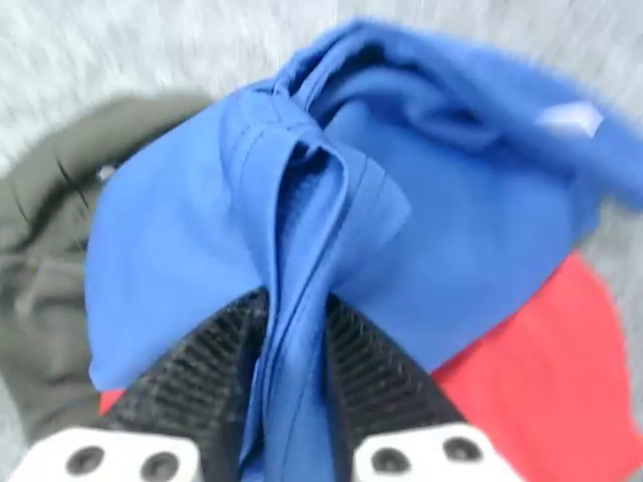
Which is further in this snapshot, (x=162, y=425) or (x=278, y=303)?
(x=278, y=303)

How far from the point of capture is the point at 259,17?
262mm

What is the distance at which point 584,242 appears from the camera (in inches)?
9.47

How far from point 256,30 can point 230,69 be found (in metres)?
0.027

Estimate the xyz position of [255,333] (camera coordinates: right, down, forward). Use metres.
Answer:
(-0.015, 0.025, 0.116)

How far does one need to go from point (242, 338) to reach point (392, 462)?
0.045m

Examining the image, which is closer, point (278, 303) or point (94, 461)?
point (94, 461)

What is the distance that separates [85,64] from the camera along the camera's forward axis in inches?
10.35

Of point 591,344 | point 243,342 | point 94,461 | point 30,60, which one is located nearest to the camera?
point 94,461

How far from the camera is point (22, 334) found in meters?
0.224

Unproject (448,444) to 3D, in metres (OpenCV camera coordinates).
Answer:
(0.022, 0.035, 0.077)

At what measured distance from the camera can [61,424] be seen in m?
0.218

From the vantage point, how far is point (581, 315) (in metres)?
0.219

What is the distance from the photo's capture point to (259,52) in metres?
0.260

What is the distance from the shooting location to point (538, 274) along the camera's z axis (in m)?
0.215

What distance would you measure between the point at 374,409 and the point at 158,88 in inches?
9.16

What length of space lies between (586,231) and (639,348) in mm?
66

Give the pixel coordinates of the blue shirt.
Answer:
(451, 221)
